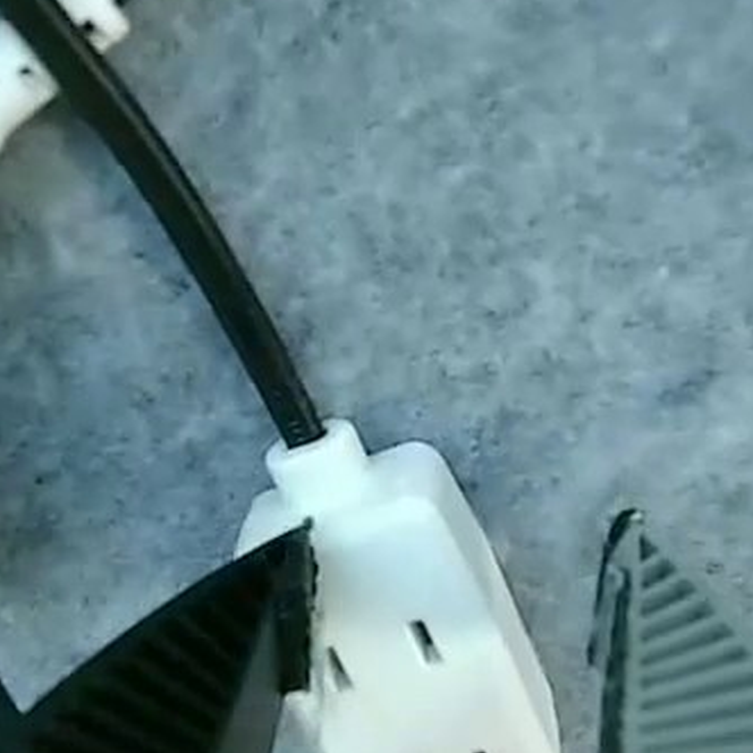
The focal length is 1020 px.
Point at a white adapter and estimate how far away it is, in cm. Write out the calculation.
Position in the image: (429, 715)
Endpoints: (316, 661), (505, 582)
Apparent span = sqrt((505 - 316)^2 + (661 - 582)^2) = 205 px
Real span ≈ 2.6 cm
Depth = focal length * real span / apparent span = 1020 * 2.6 / 205 = 12.9 cm
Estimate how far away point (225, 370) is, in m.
0.128
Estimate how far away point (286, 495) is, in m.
0.129
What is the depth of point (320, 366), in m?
0.130
